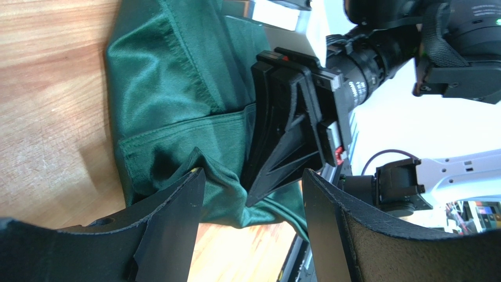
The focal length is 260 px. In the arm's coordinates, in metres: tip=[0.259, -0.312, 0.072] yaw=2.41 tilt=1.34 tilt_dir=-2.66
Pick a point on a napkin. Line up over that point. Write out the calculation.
Napkin: at (177, 105)
Going straight down, the gripper lands at: (218, 178)
Offset right in the image ≈ -0.016 m
Offset up in the image ≈ 0.053 m
Image right, in the arm's axes = (cos(yaw), sin(yaw)) = (cos(2.41), sin(2.41)) = (-0.744, 0.668)
Image up, in the arm's axes = (-sin(yaw), cos(yaw)) = (-0.668, -0.744)
Move = offset right * image right + offset up * image up = -0.016 * (-0.744, 0.668) + 0.053 * (-0.668, -0.744) = (-0.024, -0.050) m
Goal = tip + move = (0.259, -0.312) + (-0.024, -0.050) = (0.235, -0.362) m
Length of the move = sqrt((-0.024)^2 + (-0.050)^2) = 0.055 m
Already lined up (within 0.02 m)? 0.055 >= 0.02, so no
